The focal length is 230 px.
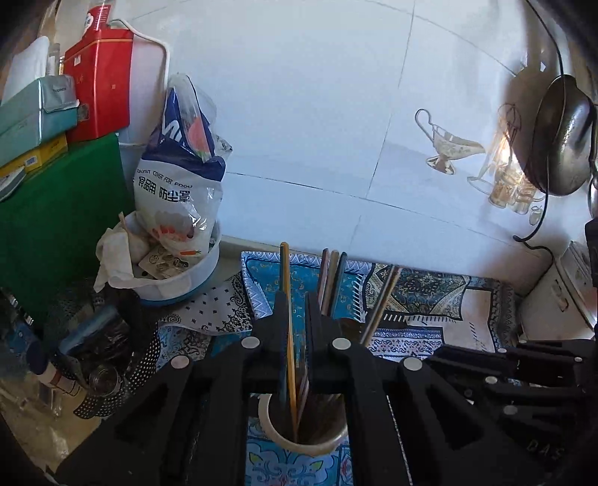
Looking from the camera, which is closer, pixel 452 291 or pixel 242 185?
pixel 242 185

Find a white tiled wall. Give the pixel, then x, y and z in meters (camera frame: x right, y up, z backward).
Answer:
(299, 112), at (0.000, 0.168, -0.269)

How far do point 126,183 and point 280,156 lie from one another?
29.6 centimetres

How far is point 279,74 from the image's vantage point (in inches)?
9.36

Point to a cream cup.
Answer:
[299,434]

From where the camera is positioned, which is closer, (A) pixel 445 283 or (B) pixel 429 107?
(B) pixel 429 107

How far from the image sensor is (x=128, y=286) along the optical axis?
0.215 metres

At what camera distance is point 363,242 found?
382 millimetres

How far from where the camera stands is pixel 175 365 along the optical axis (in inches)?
2.41

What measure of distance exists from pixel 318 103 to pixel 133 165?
33.7 centimetres

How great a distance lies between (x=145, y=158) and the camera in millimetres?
221

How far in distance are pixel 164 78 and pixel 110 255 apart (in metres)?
0.266

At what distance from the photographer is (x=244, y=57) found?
0.737 ft

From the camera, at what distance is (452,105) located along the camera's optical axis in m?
0.221

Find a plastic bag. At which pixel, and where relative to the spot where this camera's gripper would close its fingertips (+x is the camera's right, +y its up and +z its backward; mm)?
(179, 180), offset (-136, 104, -99)

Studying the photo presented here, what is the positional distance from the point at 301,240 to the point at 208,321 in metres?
0.203

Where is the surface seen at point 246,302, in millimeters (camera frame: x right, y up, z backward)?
(-86, -99, -355)

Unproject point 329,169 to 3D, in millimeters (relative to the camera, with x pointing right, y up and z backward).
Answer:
(42, 101, -314)

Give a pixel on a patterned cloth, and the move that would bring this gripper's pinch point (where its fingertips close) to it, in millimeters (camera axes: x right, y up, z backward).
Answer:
(430, 292), offset (267, -70, -276)

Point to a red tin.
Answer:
[97,79]

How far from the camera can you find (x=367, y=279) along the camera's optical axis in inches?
16.05

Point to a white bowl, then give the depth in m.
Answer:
[179,284], 0.254 m

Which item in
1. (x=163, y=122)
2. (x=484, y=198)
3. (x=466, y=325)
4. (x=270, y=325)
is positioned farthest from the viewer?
(x=466, y=325)
